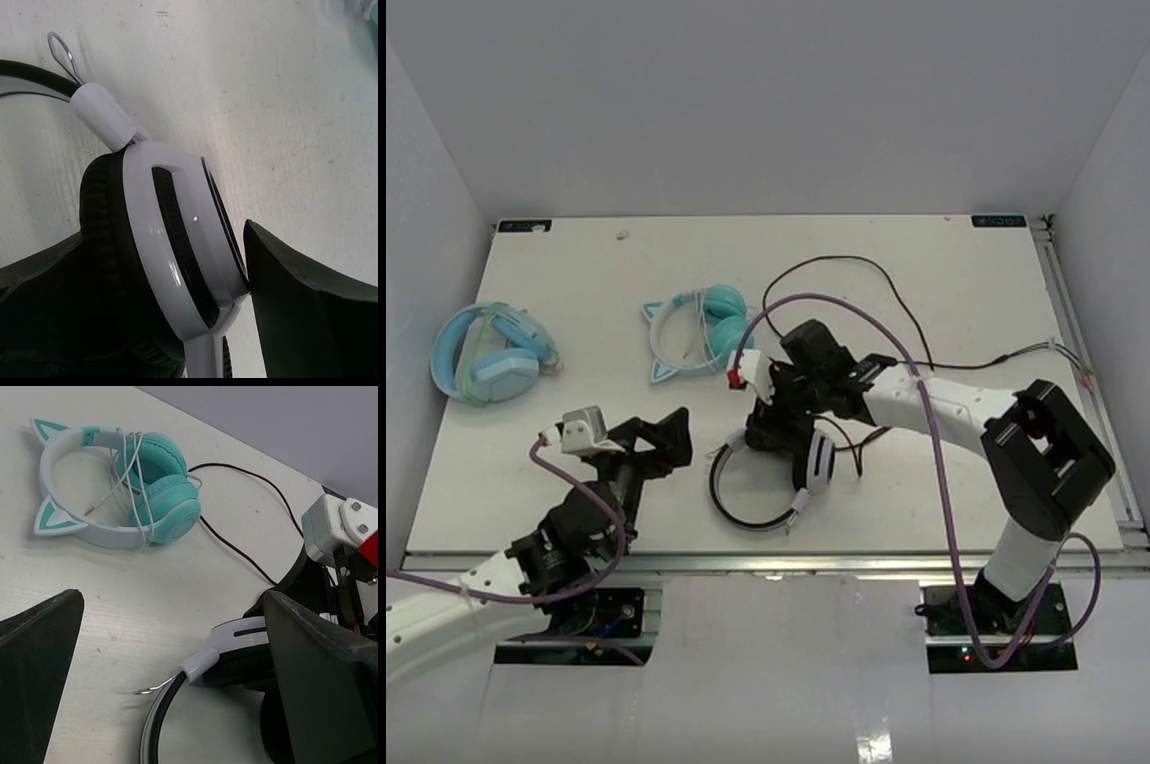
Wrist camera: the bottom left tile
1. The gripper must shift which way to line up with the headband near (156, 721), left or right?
Left, that's it.
